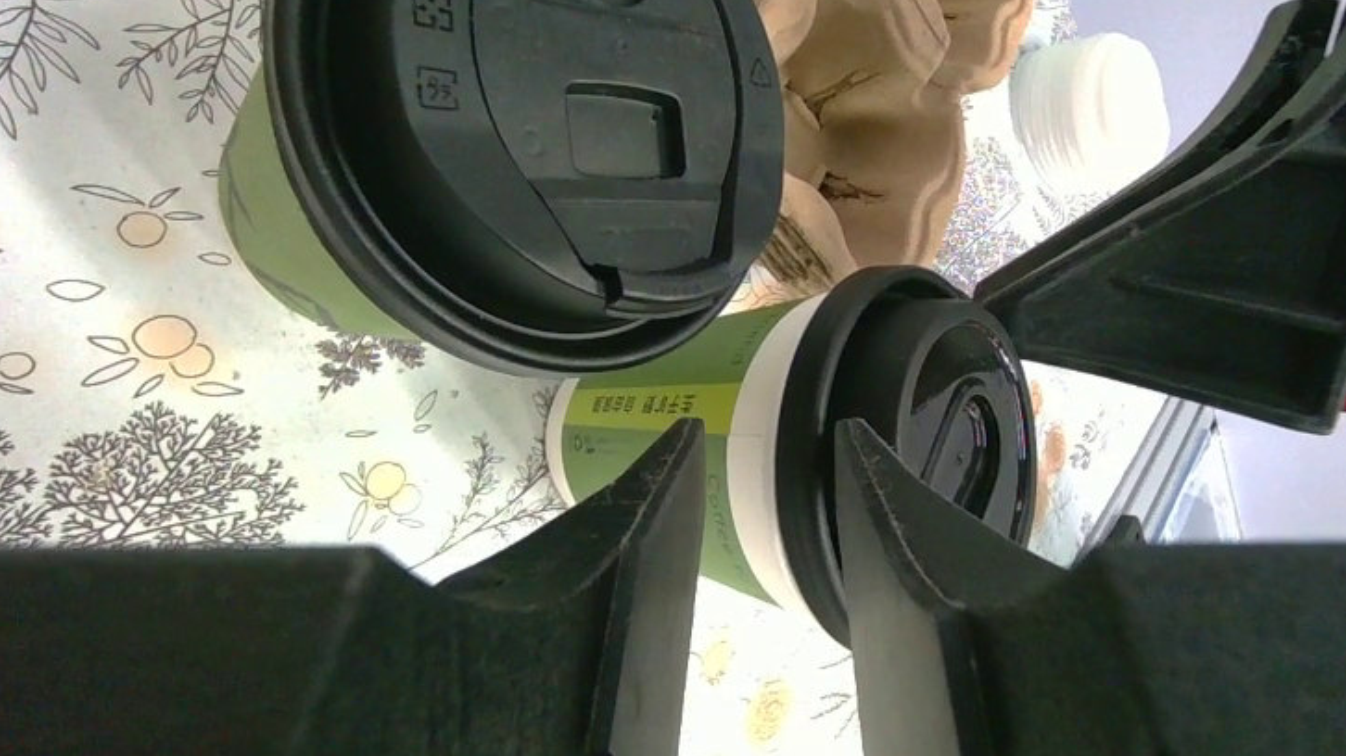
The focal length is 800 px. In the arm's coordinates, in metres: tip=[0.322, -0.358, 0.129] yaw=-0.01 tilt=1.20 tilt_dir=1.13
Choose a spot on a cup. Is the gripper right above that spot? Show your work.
Cup: pixel (887, 352)
Going straight down, the gripper lands at: (483, 426)
Error right in the picture ≈ 0.026 m
Error up in the picture ≈ 0.015 m
Picture right, in the arm's axes = (cos(yaw), sin(yaw)) = (cos(-0.01), sin(-0.01)) = (1.000, -0.010)
Picture up, in the arm's axes = (-sin(yaw), cos(yaw)) = (0.010, 1.000)
Move = error right · picture right + error up · picture up = 0.026 · (1.000, -0.010) + 0.015 · (0.010, 1.000) = (0.026, 0.015) m
Target = tip + move = (0.322, -0.358) + (0.026, 0.015) = (0.348, -0.343) m
Distance to move = √(0.026² + 0.015²) = 0.030 m
Lined up (within 0.02 m)? 0.030 ≥ 0.02, so no
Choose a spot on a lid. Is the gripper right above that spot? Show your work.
Lid: pixel (527, 93)
Going straight down, the gripper lands at: (483, 426)
Error right in the picture ≈ -0.056 m (measured parallel to the ground, though from here the point appears right of the landing spot)
Error up in the picture ≈ 0.044 m
Picture right, in the arm's axes = (cos(yaw), sin(yaw)) = (cos(-0.01), sin(-0.01)) = (1.000, -0.010)
Picture up, in the arm's axes = (-sin(yaw), cos(yaw)) = (0.010, 1.000)
Move = error right · picture right + error up · picture up = -0.056 · (1.000, -0.010) + 0.044 · (0.010, 1.000) = (-0.056, 0.045) m
Target = tip + move = (0.322, -0.358) + (-0.056, 0.045) = (0.266, -0.313) m
Distance to move = √((-0.056)² + 0.045²) = 0.072 m
Lined up (within 0.02 m)? 0.072 ≥ 0.02, so no
